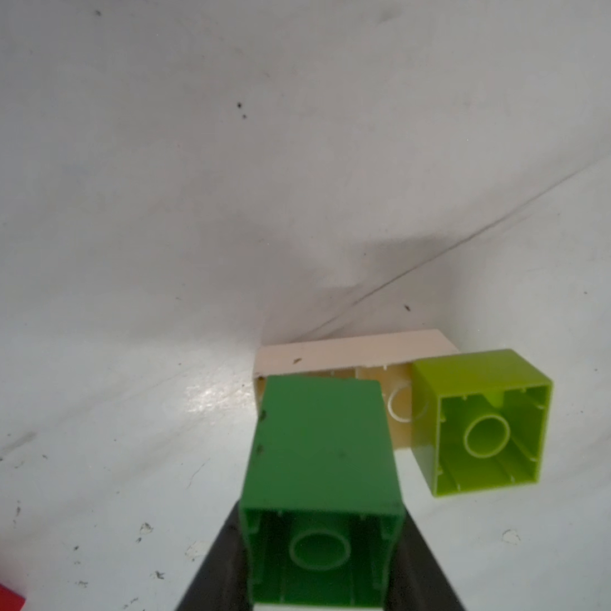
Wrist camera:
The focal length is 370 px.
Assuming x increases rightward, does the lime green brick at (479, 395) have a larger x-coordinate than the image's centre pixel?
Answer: yes
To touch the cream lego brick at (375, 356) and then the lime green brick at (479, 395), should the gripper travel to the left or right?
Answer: right
